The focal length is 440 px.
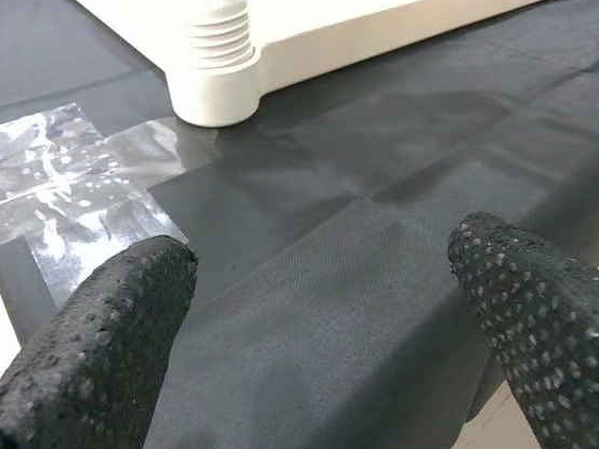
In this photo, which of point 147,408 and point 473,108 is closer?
point 147,408

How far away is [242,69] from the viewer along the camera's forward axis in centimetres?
25.5

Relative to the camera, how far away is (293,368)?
0.571 feet

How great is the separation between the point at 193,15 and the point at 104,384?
0.22 metres

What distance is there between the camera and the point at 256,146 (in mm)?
272

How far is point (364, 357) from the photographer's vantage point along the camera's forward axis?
178 millimetres

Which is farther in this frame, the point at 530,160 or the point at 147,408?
the point at 530,160

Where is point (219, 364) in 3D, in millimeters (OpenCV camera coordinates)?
(-32, 55, 174)

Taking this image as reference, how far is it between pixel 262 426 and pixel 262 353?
0.03m

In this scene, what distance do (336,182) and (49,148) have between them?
0.18 m

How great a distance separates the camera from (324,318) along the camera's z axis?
0.19m

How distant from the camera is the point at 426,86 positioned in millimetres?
330

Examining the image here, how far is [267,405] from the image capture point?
164mm

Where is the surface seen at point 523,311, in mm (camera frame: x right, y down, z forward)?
(39, 15, 75)

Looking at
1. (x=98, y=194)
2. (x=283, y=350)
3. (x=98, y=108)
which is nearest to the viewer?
(x=283, y=350)

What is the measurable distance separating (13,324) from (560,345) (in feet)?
0.66

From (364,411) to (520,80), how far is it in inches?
11.69

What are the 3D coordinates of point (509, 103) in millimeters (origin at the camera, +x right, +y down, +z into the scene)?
(156, -90, 317)

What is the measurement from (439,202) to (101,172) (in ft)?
0.64

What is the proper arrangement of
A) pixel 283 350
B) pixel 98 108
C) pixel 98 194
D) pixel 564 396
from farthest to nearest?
pixel 98 108 > pixel 98 194 > pixel 283 350 > pixel 564 396

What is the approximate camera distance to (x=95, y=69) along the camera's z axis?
0.34 meters

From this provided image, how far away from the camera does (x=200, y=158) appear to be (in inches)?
10.36

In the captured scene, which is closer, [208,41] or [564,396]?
[564,396]
